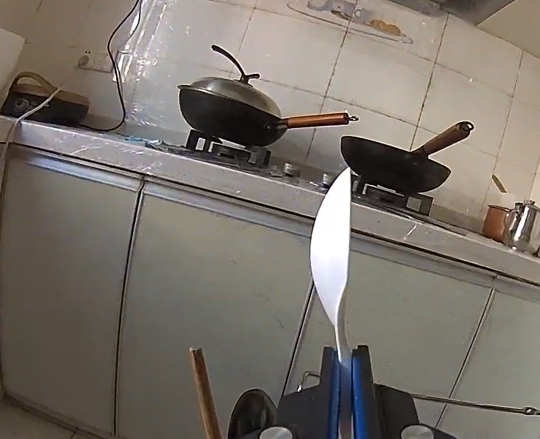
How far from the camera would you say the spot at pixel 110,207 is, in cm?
The depth is 80.6 centimeters.

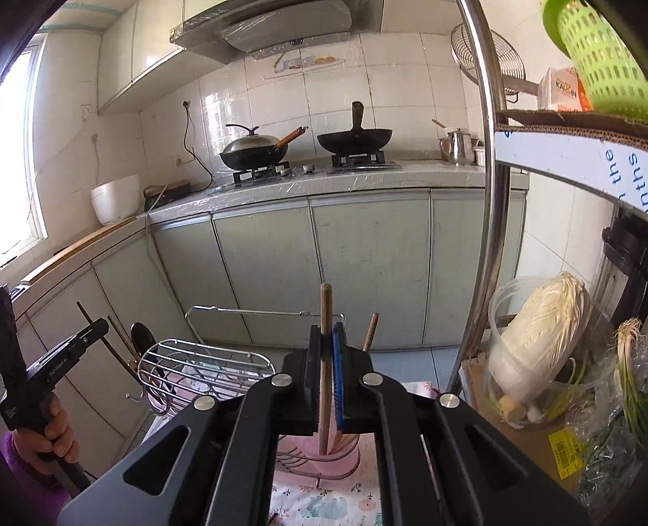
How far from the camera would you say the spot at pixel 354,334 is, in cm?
The depth is 102.0 centimeters.

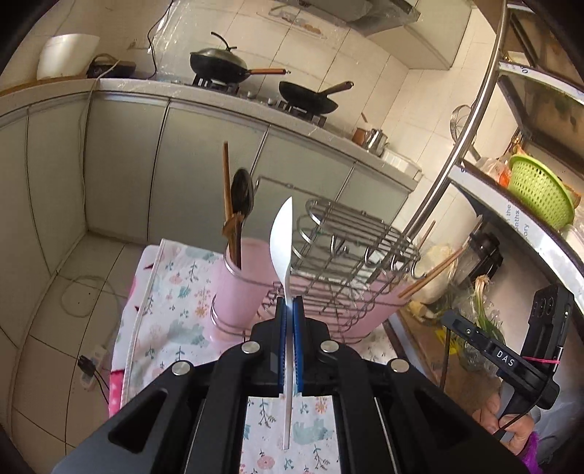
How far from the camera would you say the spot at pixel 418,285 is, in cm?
The depth is 29.1 centimeters.

